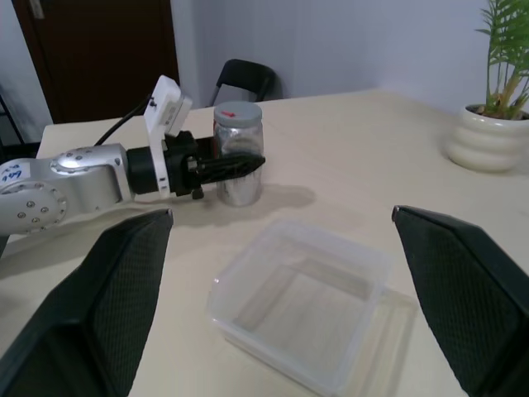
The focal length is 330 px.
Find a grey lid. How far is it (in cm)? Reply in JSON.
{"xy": [240, 115], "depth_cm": 34.5}
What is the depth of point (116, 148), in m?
0.32
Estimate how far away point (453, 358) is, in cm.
7.4
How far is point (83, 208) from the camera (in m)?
0.30
